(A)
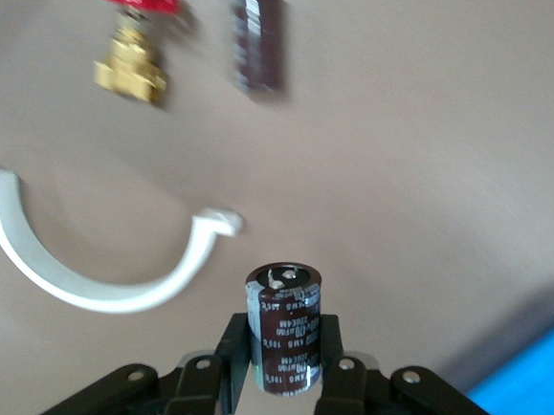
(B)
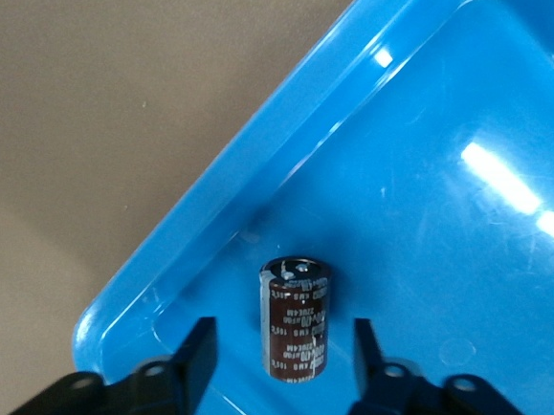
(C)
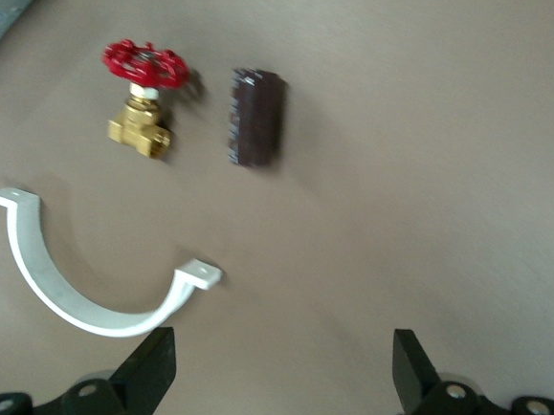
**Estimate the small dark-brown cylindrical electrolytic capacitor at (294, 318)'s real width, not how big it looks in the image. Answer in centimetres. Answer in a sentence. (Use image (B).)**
Measured across, the small dark-brown cylindrical electrolytic capacitor at (294, 318) comes to 2.7 cm.

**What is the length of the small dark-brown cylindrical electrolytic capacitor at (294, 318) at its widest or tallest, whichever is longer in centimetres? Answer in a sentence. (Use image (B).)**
Lengthwise, the small dark-brown cylindrical electrolytic capacitor at (294, 318) comes in at around 5.1 cm.

